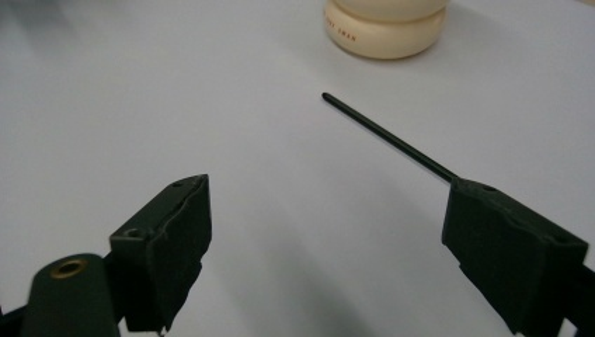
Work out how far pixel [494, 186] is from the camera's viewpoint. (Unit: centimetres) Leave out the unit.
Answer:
17.9
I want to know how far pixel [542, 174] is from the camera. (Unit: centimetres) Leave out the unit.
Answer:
18.2
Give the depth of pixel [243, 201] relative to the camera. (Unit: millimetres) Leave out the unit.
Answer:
181
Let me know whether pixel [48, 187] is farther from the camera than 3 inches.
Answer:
Yes.
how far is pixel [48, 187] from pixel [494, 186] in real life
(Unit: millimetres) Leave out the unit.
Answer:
278
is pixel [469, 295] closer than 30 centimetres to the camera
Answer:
Yes.
